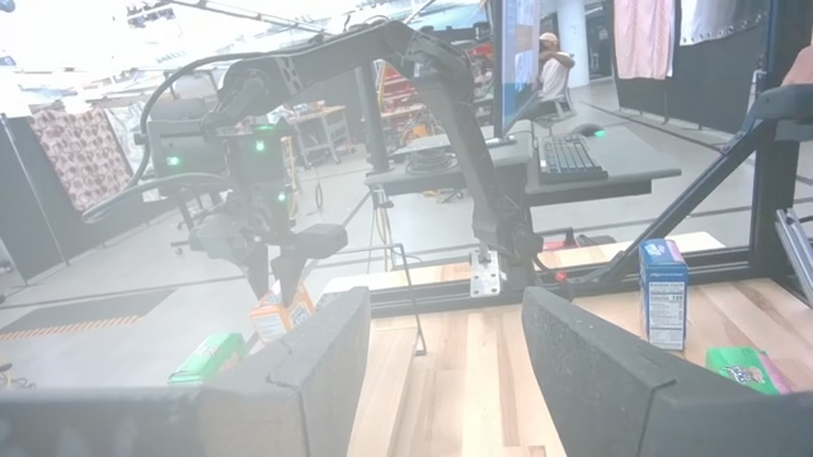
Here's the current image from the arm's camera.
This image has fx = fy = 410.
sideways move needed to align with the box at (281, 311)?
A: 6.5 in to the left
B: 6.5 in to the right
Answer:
A: 6.5 in to the left
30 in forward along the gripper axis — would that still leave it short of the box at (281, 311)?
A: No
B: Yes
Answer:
A: No
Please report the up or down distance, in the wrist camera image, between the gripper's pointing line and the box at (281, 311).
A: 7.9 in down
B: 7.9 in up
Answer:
A: 7.9 in down
